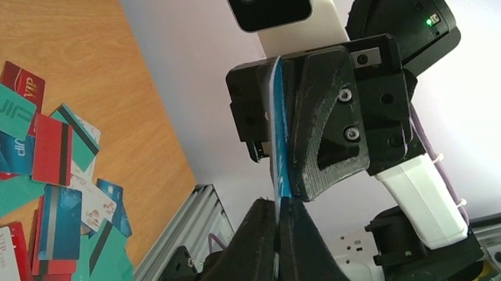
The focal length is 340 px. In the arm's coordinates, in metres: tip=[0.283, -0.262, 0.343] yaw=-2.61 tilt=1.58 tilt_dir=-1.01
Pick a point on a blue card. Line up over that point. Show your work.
Blue card: pixel (17, 152)
Going straight down, the gripper lands: left of the image
Error right in the image ≈ 0.020 m
Error up in the image ≈ 0.243 m
Image right, in the arm's axes = (cos(yaw), sin(yaw)) = (cos(-2.61), sin(-2.61)) = (-0.862, -0.507)
Image up, in the arm's axes = (-sin(yaw), cos(yaw)) = (0.507, -0.862)
Move = error right × image right + error up × image up = 0.020 × (-0.862, -0.507) + 0.243 × (0.507, -0.862) = (0.106, -0.220) m
Target = tip + move = (0.283, -0.262) + (0.106, -0.220) = (0.389, -0.482) m
Length of the move = √(0.106² + (-0.220)²) = 0.244 m
Lined up before moving (within 0.02 m)? 0.244 ≥ 0.02, so no
